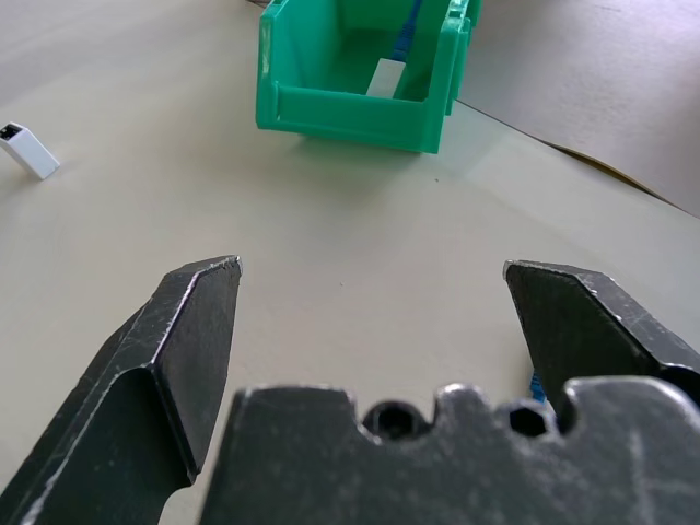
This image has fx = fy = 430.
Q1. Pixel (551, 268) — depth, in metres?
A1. About 0.08m

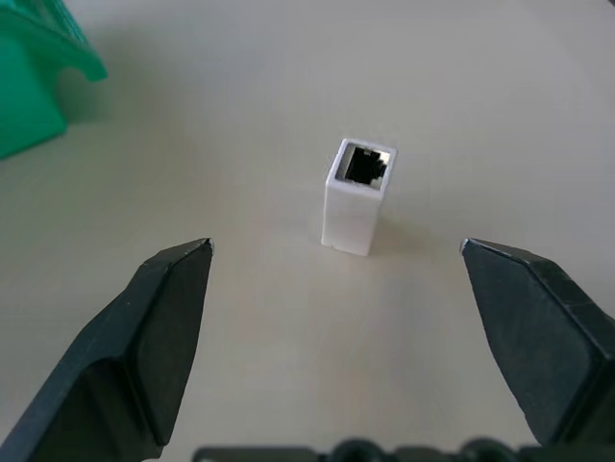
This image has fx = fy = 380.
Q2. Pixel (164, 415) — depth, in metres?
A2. About 0.07m

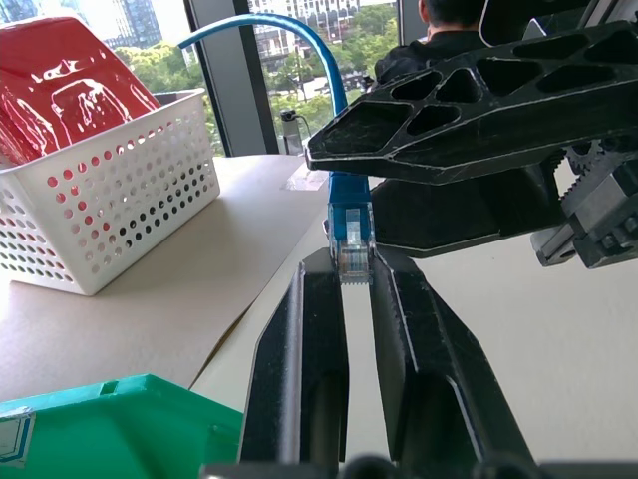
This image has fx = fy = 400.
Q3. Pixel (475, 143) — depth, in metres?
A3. About 0.08m

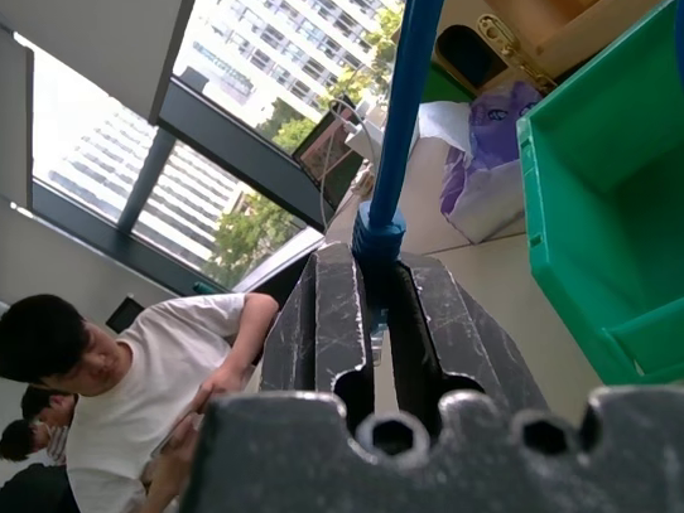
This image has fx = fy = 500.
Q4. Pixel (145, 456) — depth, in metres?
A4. About 0.98m

